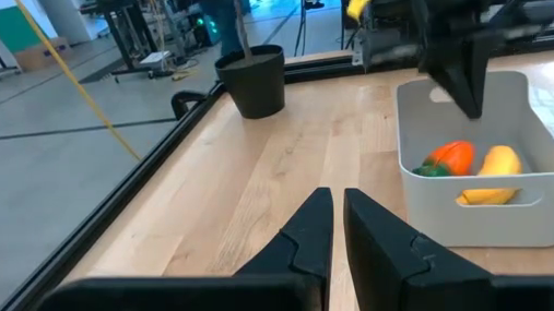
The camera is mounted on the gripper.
From the surface at (485, 51), how far is the surface at (21, 262) (m)? Just about 2.17 m.
Guess how far the surface at (52, 177) is from the lens. Measure in m. It's about 2.56 m away.
In terms of depth, which comes first from the camera: the surface at (485, 51) or the surface at (102, 73)? The surface at (485, 51) is closest.
Please give distance of the surface at (48, 178) from the surface at (102, 73). Measure in m. ~2.31 m
which one closer to camera, the surface at (351, 67) or the surface at (21, 262)? The surface at (351, 67), by the look of it.
